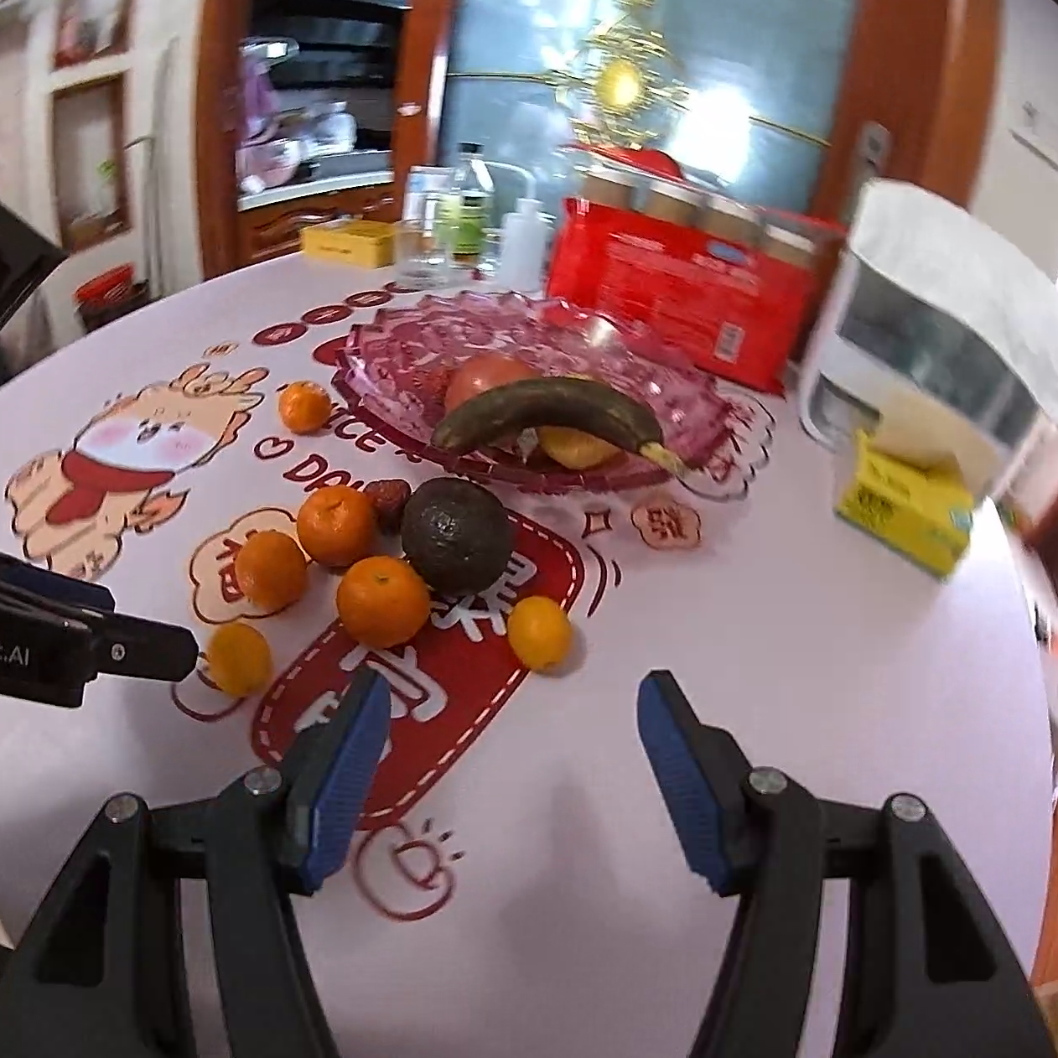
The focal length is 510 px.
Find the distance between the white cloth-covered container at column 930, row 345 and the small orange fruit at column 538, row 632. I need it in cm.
45.5
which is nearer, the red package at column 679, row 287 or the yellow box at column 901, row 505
yellow box
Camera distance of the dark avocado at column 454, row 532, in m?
0.245
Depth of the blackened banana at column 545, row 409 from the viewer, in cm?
29.4
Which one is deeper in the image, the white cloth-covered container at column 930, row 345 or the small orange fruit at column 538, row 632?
white cloth-covered container
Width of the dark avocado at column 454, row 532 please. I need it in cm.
5.4
